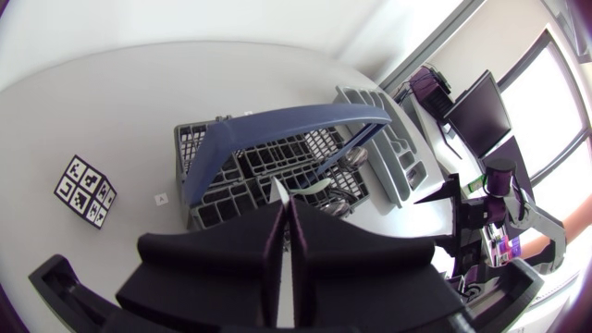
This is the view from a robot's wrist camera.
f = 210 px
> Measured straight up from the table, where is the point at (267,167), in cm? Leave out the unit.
11.8
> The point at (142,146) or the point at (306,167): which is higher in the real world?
point at (306,167)
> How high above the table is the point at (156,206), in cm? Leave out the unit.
0.0
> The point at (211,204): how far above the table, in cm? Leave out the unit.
11.9
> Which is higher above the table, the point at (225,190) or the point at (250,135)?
point at (250,135)
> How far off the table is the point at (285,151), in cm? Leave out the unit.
11.8
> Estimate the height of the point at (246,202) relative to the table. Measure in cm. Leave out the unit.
11.9
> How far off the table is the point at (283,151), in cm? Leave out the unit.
11.8
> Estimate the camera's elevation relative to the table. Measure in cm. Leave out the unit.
29.4
